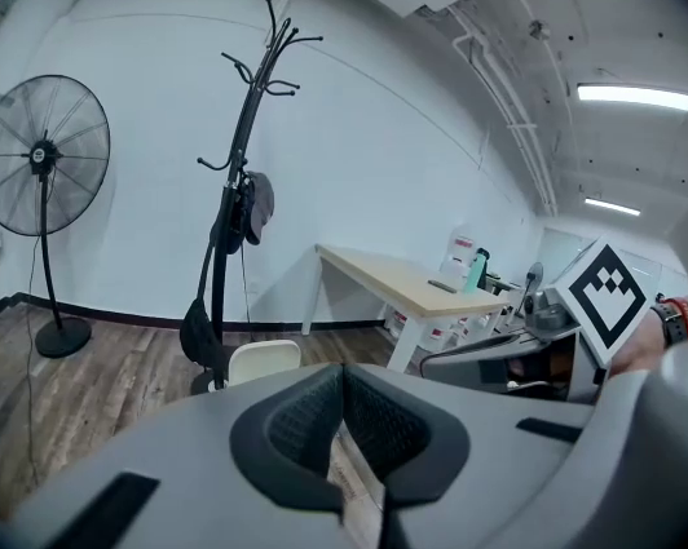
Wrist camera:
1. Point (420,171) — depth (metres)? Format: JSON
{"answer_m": 1.69}
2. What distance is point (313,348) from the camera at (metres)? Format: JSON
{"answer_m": 1.48}
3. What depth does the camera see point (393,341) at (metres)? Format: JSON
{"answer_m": 1.89}
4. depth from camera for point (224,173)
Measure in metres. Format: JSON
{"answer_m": 1.01}
